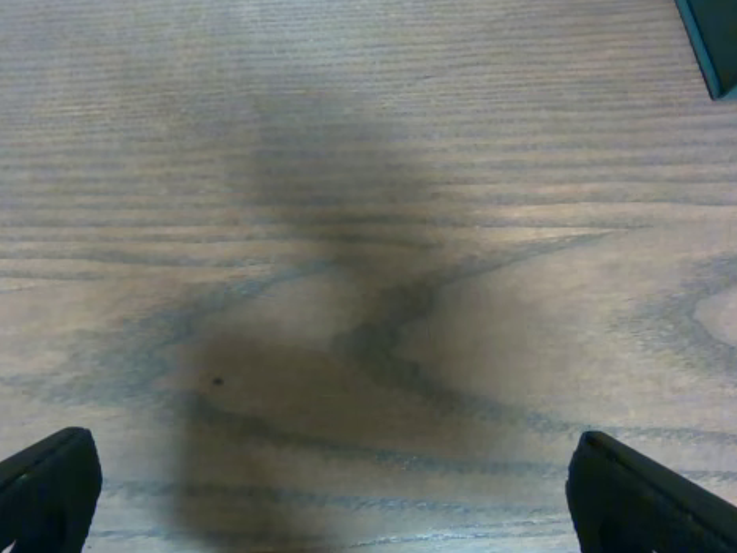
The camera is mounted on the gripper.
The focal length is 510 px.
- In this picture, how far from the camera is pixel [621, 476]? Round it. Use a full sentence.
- The camera sees pixel [621, 476] at a depth of 0.08 m.
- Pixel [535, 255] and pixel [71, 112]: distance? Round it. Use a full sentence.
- The 3D distance between pixel [535, 255] and pixel [71, 112] comes to 0.20 m.
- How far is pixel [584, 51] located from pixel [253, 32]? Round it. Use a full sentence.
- A straight line from pixel [584, 51] to pixel [253, 32] would be 0.15 m long.
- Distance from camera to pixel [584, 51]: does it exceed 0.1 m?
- yes
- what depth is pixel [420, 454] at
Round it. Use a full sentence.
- From where the picture was taken, pixel [420, 454] is about 0.18 m away.
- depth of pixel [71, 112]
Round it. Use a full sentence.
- The camera's distance to pixel [71, 112] comes out to 0.21 m.
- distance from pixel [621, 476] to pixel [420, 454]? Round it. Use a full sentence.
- Taking depth into account, pixel [621, 476] and pixel [420, 454] are 0.10 m apart.
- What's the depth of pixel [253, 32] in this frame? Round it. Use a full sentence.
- Along the camera's viewing axis, pixel [253, 32] is 0.23 m out.
